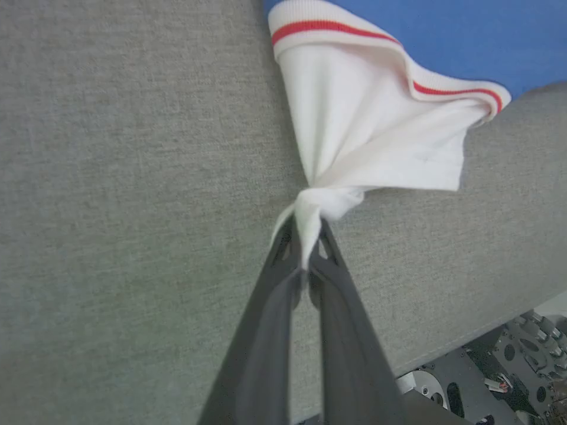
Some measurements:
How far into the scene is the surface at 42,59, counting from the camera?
10.6 centimetres
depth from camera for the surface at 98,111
11.2 centimetres
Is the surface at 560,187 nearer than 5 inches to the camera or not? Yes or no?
no
